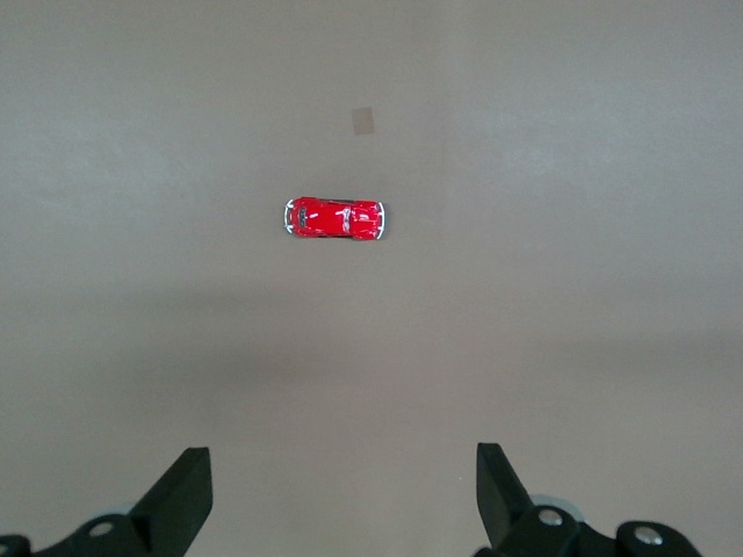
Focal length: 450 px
the car ahead of fingertips along the gripper's pointing direction (inches):
14.3
the car left or right of hand:
left
the car height off gripper centerline, wrist view (inches; count down as positive):
-4.2
